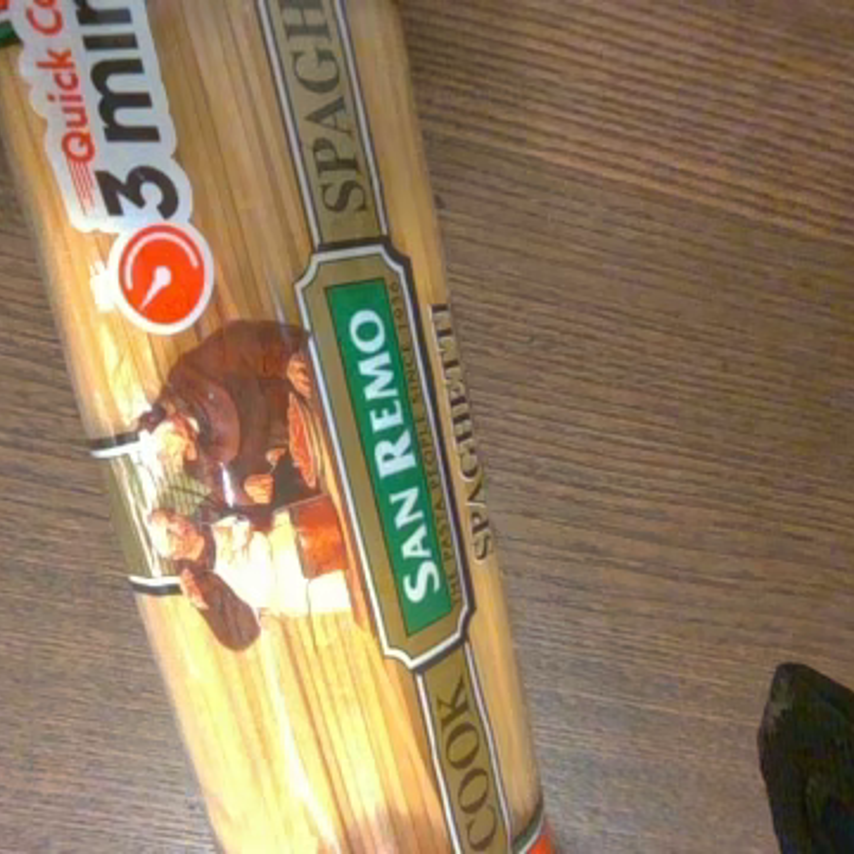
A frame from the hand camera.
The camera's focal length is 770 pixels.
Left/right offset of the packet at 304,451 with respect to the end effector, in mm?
11 mm left
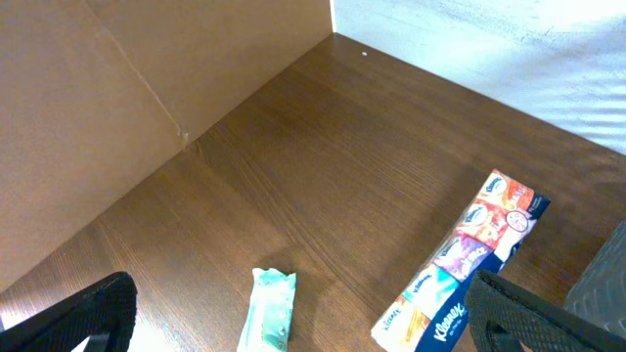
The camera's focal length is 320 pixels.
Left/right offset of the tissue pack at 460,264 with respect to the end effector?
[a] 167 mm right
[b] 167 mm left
a
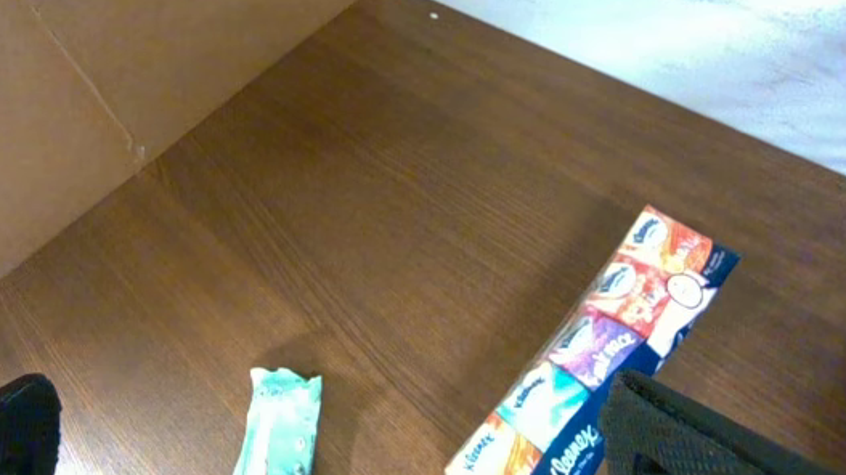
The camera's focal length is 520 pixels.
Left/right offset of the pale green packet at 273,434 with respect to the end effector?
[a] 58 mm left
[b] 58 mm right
a
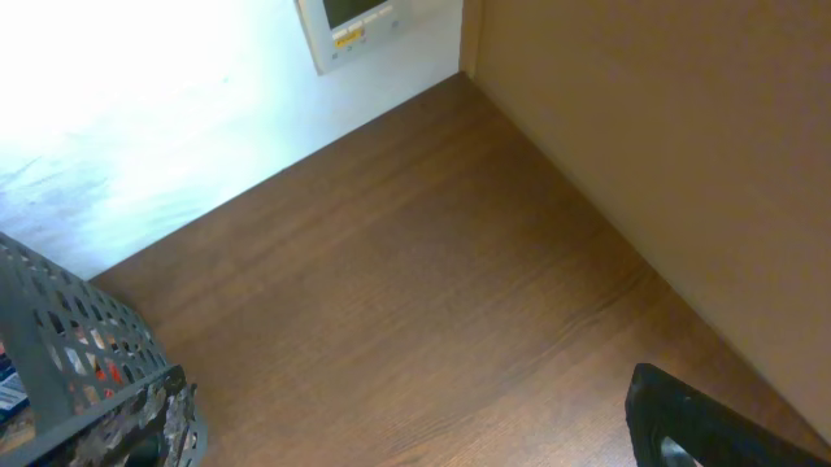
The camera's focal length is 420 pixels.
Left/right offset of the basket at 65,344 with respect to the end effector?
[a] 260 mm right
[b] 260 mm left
b
